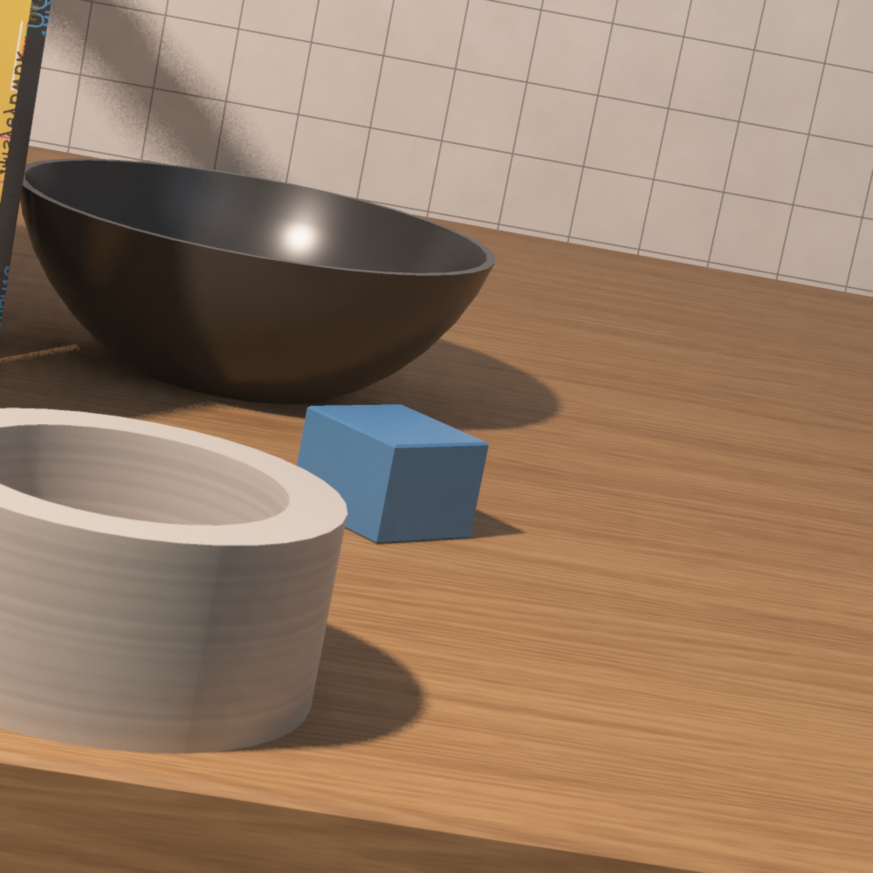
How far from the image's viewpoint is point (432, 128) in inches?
54.60

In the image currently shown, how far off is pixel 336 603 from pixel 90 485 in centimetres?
8.8

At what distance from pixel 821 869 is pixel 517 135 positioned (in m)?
0.830

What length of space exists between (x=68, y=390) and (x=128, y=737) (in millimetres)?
320

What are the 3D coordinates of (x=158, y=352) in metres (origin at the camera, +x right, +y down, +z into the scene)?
(-0.092, -0.028, 0.904)

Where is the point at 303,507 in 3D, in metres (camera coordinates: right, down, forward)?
(-0.031, 0.016, 0.625)

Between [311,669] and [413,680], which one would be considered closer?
[311,669]

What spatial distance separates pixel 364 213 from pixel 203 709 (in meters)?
0.451

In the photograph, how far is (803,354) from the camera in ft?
4.000

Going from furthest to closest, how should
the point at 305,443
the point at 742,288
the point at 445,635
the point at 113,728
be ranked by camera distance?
the point at 742,288, the point at 305,443, the point at 445,635, the point at 113,728

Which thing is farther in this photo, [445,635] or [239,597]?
[445,635]

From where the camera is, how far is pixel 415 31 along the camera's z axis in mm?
1374

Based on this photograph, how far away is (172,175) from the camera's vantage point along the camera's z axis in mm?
1017

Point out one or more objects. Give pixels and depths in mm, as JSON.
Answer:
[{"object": "block", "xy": [395, 470], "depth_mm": 780}]

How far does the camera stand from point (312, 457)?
0.804 m

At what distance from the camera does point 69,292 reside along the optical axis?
913 mm

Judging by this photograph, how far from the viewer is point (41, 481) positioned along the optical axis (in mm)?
657

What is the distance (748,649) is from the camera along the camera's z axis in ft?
2.472
